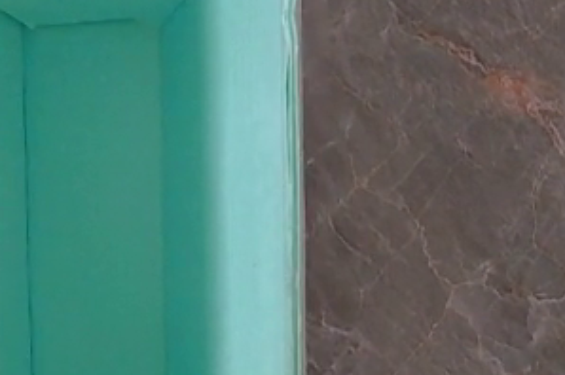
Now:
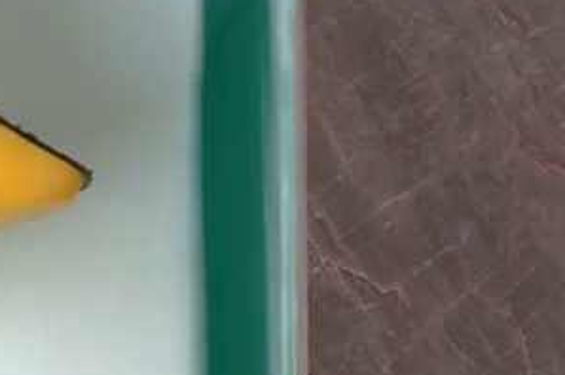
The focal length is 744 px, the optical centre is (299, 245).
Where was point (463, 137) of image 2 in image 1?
[334, 20]
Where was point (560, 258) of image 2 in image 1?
[453, 139]
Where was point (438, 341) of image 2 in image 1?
[330, 242]
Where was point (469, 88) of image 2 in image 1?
out of view
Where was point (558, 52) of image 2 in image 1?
out of view
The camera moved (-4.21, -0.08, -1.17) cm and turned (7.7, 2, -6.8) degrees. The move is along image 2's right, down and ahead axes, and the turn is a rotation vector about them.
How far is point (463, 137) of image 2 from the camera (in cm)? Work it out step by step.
In image 1: (334, 20)
Lens distortion: small
With the camera's turn undone = (334, 20) rotated by (-7.7, -2, 6.8) degrees = (327, 129)
Shift in x = 327 − 463 = -136 px
Pixels from centre = 327 − 299 = 28 px
Depth = (focal length × move right − pixels from centre × move ahead) / shift = (744 × (-4.21) − 28 × (-1.17)) / (-136) = (-3132.24 − (-32.76)) / (-136) = -3099.48 / (-136) = 22.8 cm
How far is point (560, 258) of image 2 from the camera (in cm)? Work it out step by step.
In image 1: (453, 139)
Lens distortion: small
With the camera's turn undone = (453, 139) rotated by (-7.7, -2, 6.8) degrees = (430, 257)
Shift in x = 430 − 560 = -130 px
Pixels from centre = 430 − 299 = 131 px
Depth = (focal length × move right − pixels from centre × move ahead) / shift = (744 × (-4.21) − 131 × (-1.17)) / (-130) = (-3132.24 − (-153.27)) / (-130) = -2978.97 / (-130) = 22.9 cm
